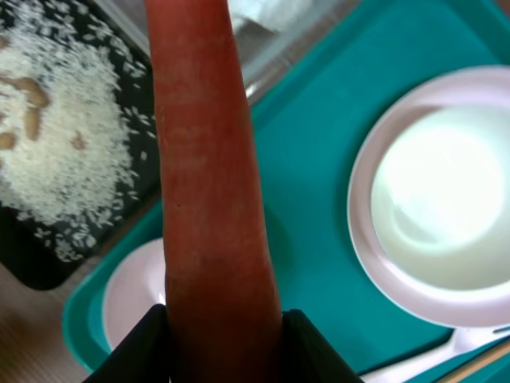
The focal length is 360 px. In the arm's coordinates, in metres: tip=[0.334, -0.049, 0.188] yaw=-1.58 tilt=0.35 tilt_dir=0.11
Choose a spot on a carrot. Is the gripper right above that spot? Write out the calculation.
Carrot: pixel (220, 280)
Spot straight below the gripper: (223, 325)
Gap right in the picture: about -0.001 m
Gap up in the picture: about 0.016 m
Picture right, in the arm's axes = (cos(yaw), sin(yaw)) = (cos(-1.58), sin(-1.58)) = (-0.009, -1.000)
Picture up, in the arm's axes = (-sin(yaw), cos(yaw)) = (1.000, -0.009)
Move = gap right * picture right + gap up * picture up = -0.001 * (-0.009, -1.000) + 0.016 * (1.000, -0.009) = (0.016, 0.001) m
Goal = tip + move = (0.334, -0.049) + (0.016, 0.001) = (0.350, -0.048) m
Distance to move = sqrt(0.016^2 + 0.001^2) = 0.016 m
Lined up (within 0.02 m)? 0.016 < 0.02, so yes
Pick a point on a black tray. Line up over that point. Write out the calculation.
Black tray: pixel (2, 232)
Spot straight below the gripper: (223, 325)
Gap right in the picture: about -0.201 m
Gap up in the picture: about -0.020 m (measured in the arm's xy plane; from this camera angle, the point appears above the landing spot)
Picture right, in the arm's axes = (cos(yaw), sin(yaw)) = (cos(-1.58), sin(-1.58)) = (-0.009, -1.000)
Picture up, in the arm's axes = (-sin(yaw), cos(yaw)) = (1.000, -0.009)
Move = gap right * picture right + gap up * picture up = -0.201 * (-0.009, -1.000) + (-0.020) * (1.000, -0.009) = (-0.018, 0.201) m
Goal = tip + move = (0.334, -0.049) + (-0.018, 0.201) = (0.316, 0.152) m
Distance to move = sqrt((-0.018)^2 + 0.201^2) = 0.202 m
Lined up before moving (within 0.02 m)? 0.202 >= 0.02, so no
